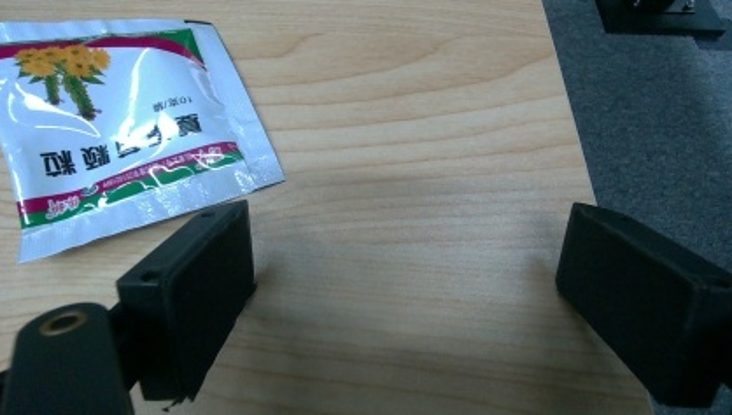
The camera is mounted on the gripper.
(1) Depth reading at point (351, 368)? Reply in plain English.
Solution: Point (351, 368) has a depth from the camera of 92 mm.
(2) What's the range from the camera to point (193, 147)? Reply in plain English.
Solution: In this image, the depth of point (193, 147) is roughly 113 mm.
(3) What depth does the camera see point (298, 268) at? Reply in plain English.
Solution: The photo places point (298, 268) at a depth of 103 mm.
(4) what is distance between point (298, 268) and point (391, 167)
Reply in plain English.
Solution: A straight line from point (298, 268) to point (391, 167) would be 42 mm long.
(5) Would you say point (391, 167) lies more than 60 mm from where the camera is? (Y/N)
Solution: Y
